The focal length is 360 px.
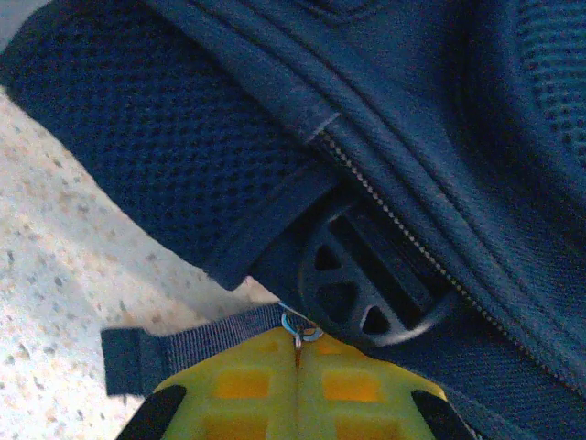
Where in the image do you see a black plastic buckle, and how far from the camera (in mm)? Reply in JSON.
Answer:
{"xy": [366, 284], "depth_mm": 67}

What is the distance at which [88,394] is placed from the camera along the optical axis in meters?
0.133

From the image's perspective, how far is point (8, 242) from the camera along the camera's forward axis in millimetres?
134

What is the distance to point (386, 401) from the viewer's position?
60 millimetres

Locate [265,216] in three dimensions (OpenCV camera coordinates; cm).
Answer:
(-0.5, -0.1, 6.7)

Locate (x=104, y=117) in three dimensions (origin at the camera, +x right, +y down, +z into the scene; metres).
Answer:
(-0.036, -0.020, 0.068)

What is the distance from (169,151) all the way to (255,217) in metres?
0.021

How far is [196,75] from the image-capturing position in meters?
0.069

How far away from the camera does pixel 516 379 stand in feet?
0.225

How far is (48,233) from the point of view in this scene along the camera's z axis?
0.442 feet

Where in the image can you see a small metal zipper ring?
(299, 331)

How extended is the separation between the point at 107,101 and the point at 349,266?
2.21 inches

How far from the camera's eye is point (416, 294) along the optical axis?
68 millimetres

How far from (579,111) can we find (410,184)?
0.037 meters

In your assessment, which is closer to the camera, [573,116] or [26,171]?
[573,116]

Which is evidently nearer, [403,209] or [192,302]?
[403,209]

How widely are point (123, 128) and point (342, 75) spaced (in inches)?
1.67

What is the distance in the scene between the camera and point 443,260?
0.065 metres
